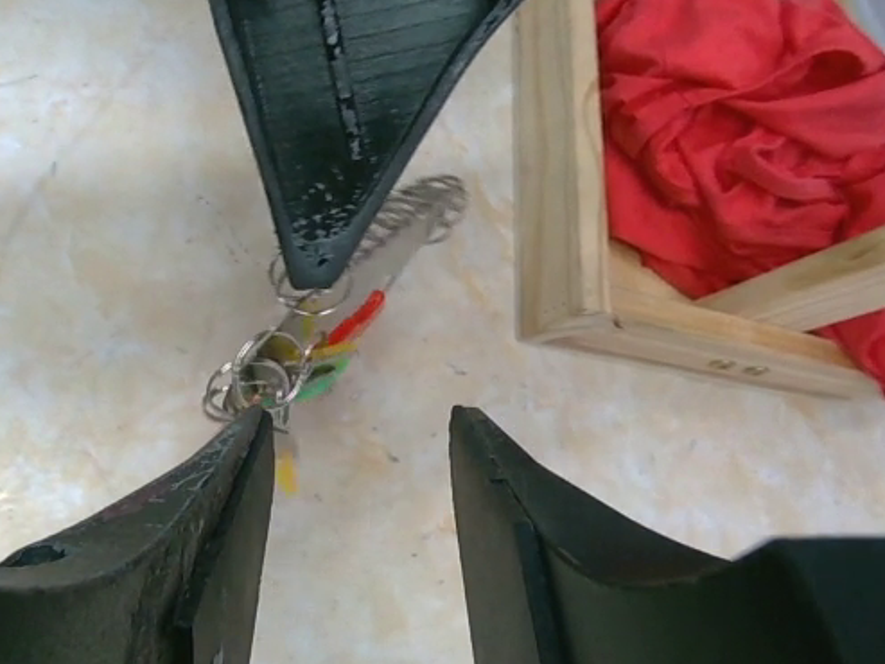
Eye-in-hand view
What's the fingertip-to-target distance if the target is the red cloth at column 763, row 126? Reply in plain English.
Answer: 12.3 inches in a straight line.
